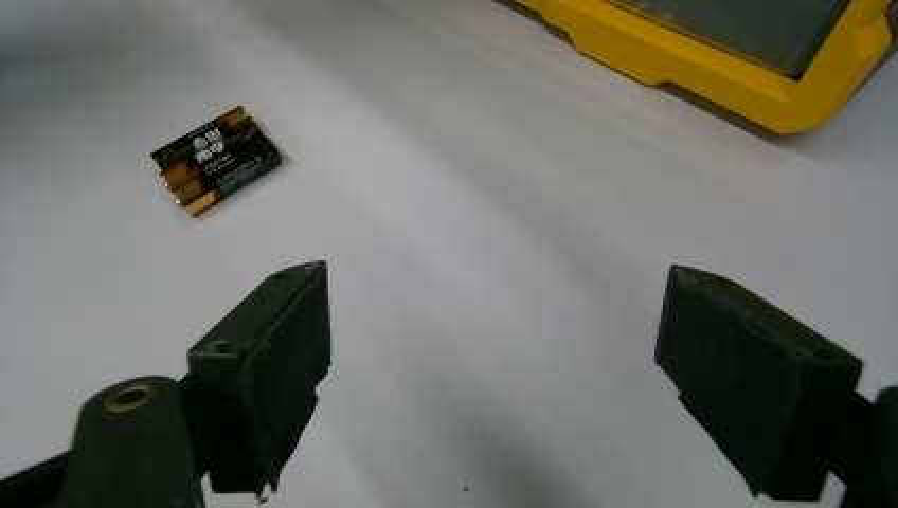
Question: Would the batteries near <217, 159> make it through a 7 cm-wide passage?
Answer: Yes.

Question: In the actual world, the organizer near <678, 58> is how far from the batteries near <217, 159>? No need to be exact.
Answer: 23 cm.

